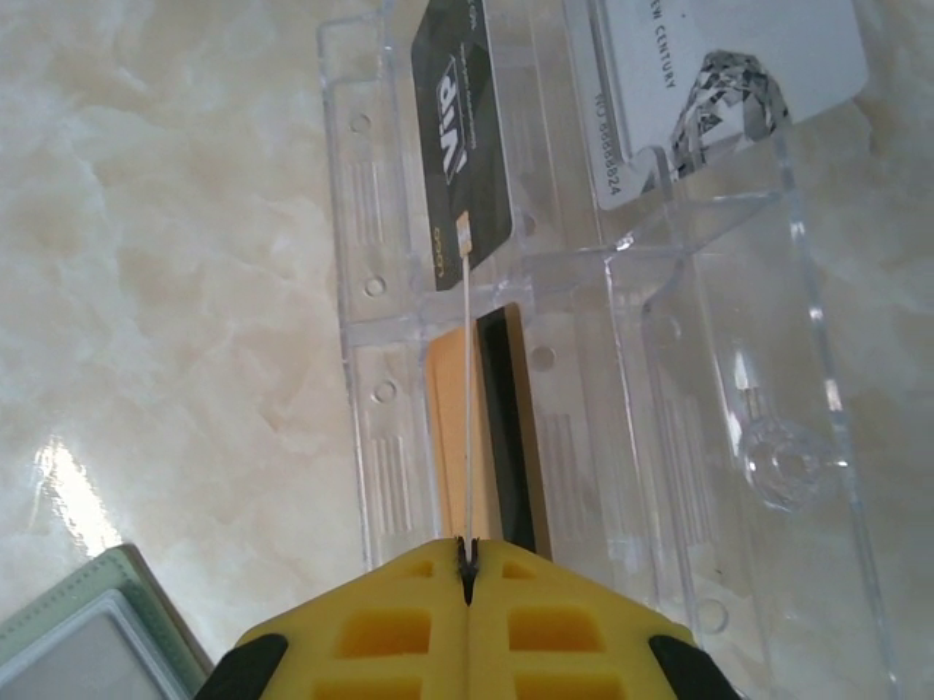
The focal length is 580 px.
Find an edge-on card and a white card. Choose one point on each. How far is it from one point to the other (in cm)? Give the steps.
Edge-on card: at (467, 423), depth ≈ 13.9 cm
White card: at (701, 73), depth ≈ 11.6 cm
Difference across the image ≈ 8.8 cm
Depth difference = 13.9 - 11.6 = 2.3 cm
Straight-line distance = √(difference across the image² + depth difference²) = √(8.8² + 2.3²) = 9.1 cm
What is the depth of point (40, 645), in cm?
17.9
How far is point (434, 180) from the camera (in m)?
0.170
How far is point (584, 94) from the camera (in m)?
0.133
